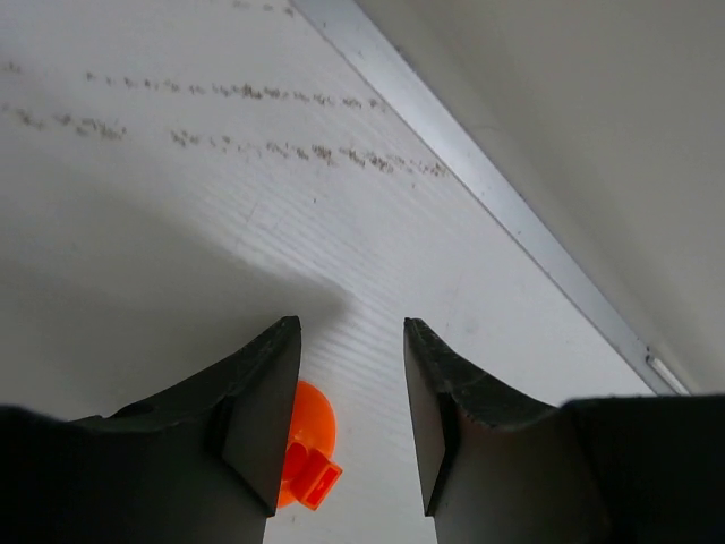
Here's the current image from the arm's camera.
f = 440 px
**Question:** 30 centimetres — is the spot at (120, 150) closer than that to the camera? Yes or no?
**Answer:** Yes

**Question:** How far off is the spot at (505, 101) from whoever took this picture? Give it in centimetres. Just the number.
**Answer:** 18.0

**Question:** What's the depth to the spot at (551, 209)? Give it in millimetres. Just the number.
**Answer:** 230

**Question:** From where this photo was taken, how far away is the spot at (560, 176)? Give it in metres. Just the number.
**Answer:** 0.207

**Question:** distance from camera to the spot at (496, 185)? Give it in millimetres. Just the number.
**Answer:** 211

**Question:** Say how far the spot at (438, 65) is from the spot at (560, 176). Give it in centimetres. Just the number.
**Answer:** 7.9

